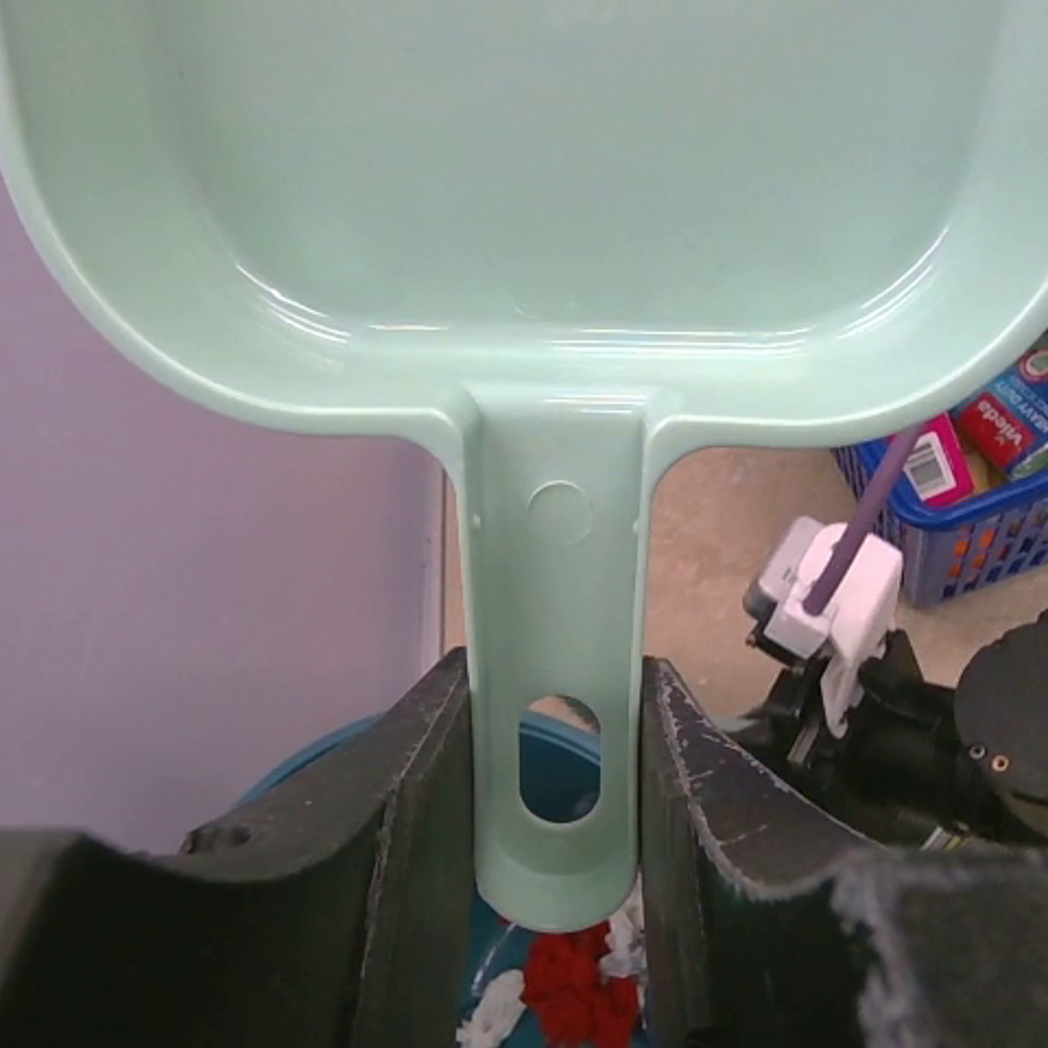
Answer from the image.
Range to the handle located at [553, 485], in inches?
4.7

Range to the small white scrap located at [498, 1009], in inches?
20.4

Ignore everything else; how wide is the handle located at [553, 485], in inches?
1.0

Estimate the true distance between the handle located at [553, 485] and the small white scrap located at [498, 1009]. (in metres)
0.501

